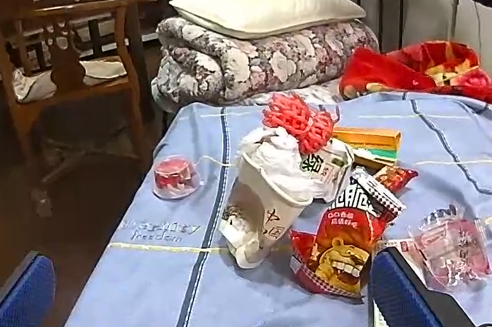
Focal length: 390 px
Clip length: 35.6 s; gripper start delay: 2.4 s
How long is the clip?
35.6 s
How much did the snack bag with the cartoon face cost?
The photo doesn't show what it cost, so I can't tell.
Checking: how far is the red snack bag at pixel 333,258 from my camera right now in mm? Return JSON.
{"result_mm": 288}
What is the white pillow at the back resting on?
A folded floral quilt
In this picture, how far from the camera is the paper cup at pixel 267,208 in mm? Return JSON.
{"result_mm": 296}
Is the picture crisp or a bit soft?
A bit soft and grainy
